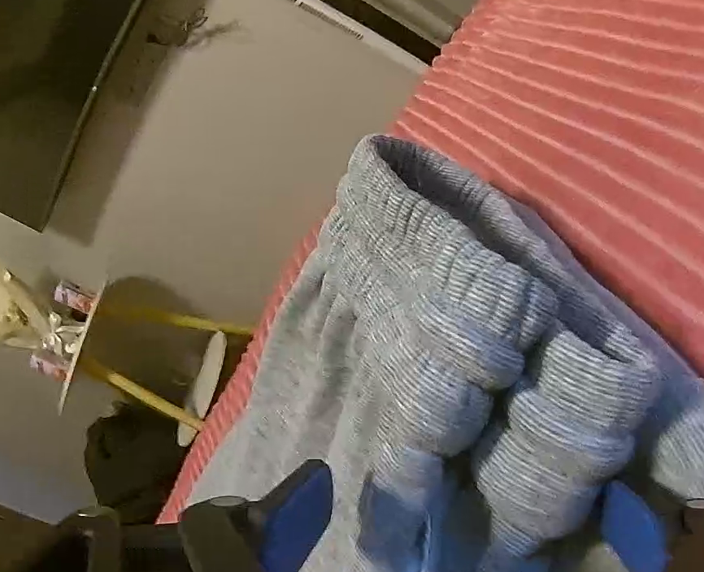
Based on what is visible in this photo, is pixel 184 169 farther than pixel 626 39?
Yes

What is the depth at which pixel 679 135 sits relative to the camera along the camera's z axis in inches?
7.69

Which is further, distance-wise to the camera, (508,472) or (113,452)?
(113,452)

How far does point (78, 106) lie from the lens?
61.81 inches

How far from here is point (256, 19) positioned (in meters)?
1.596

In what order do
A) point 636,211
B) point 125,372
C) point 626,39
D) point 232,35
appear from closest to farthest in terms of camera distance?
point 636,211, point 626,39, point 232,35, point 125,372

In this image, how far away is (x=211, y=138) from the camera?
173.8 cm

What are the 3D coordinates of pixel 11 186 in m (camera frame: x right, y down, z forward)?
(-1.035, -0.311, 1.630)

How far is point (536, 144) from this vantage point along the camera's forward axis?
0.281 meters

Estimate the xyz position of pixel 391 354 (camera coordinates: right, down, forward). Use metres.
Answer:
(0.009, 0.016, 0.143)

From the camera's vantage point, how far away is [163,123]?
1700mm

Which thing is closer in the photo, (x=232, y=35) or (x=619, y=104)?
(x=619, y=104)

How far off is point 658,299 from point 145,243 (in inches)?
72.28

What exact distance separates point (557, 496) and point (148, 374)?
202.9cm

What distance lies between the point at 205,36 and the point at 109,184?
52.1 cm

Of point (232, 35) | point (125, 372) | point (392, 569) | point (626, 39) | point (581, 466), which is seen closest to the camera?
point (581, 466)

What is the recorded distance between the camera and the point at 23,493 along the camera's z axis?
7.120 feet

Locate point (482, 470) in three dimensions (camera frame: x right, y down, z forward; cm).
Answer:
(2.8, 4.0, 12.8)

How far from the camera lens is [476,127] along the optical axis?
1.140 ft

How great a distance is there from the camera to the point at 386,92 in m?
1.726

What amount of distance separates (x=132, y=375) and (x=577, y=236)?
1967 millimetres

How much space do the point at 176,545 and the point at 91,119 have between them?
182.1 cm

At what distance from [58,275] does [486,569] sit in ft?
6.510
